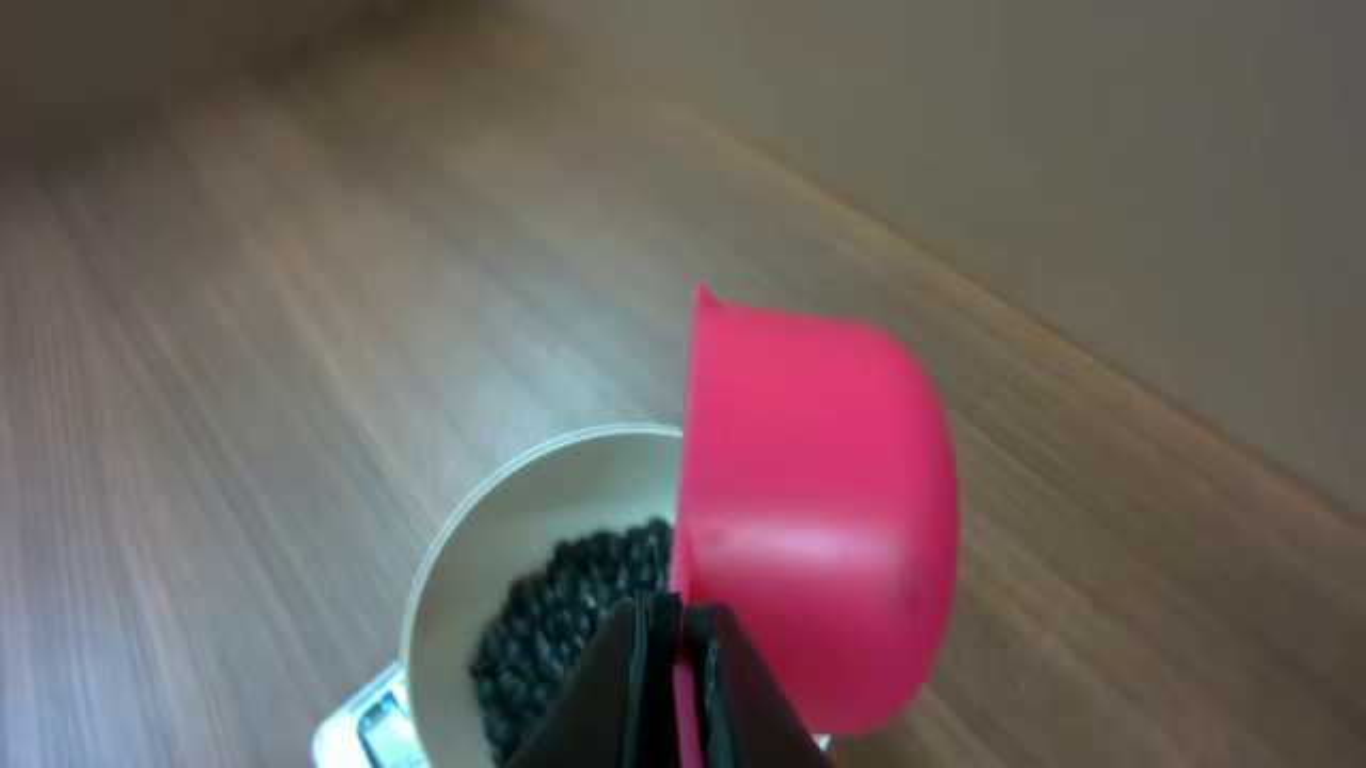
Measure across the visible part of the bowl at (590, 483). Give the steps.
Real span ≈ 14.0 cm
Edges: (413, 719), (630, 426)
Apparent span = √((630 − 413)² + (719 − 426)²) = 365 px
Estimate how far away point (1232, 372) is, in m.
0.369
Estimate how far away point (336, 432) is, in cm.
44.8
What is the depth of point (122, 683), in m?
0.366
